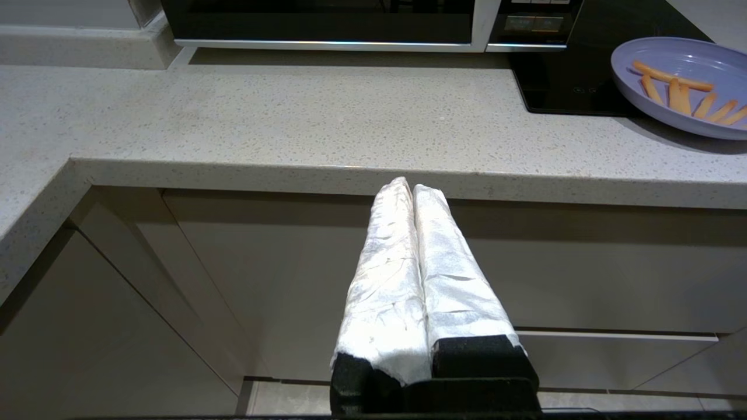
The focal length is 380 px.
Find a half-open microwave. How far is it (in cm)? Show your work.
Location: (356, 25)
Edge pixels: (171, 26), (573, 26)
Span in the image = 573 - 171 = 402 px
True span ≈ 48.0 cm
Depth = focal length * true span / span in the image = 380 * 48.0 / 402 = 45.4 cm
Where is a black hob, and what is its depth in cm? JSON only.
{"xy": [564, 79], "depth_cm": 45.7}
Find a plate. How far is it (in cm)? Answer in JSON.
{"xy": [698, 60], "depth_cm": 46.4}
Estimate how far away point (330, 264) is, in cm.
55.2
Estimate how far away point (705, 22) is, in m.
0.615
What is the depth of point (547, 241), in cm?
47.2
